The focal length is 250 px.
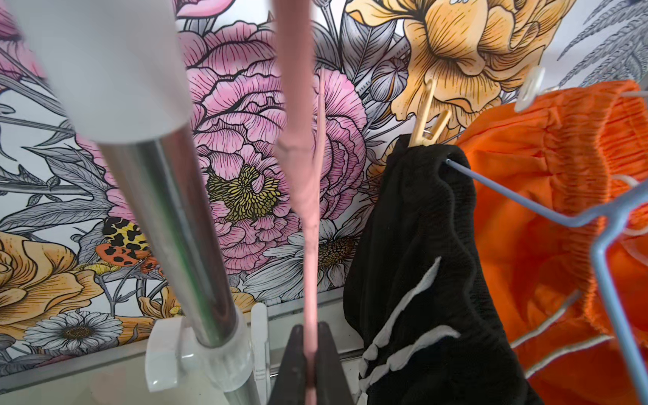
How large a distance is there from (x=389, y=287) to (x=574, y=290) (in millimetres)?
150

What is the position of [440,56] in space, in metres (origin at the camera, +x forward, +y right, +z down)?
(0.318, 0.144, -0.170)

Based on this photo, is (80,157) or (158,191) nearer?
(158,191)

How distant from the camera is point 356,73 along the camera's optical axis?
295mm

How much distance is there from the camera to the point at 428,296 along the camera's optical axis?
0.201m

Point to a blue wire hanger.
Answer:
[549, 212]

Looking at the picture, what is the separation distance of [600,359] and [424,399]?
0.625ft

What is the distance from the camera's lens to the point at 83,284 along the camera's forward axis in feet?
1.148

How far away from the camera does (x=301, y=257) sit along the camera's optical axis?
0.488m

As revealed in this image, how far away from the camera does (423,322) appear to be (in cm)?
20.2

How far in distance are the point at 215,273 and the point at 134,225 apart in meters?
0.312

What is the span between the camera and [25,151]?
0.741 feet

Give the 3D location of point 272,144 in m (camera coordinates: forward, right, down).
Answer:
(0.313, -0.064, -0.068)

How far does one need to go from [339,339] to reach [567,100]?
483 mm

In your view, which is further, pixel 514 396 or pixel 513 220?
pixel 513 220

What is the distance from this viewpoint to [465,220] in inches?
7.82

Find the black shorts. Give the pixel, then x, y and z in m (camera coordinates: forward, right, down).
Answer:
[421,270], at (0.218, 0.081, 0.053)

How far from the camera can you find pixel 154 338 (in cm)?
11.9

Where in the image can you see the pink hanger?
[294,133]

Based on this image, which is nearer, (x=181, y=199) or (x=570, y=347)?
(x=181, y=199)
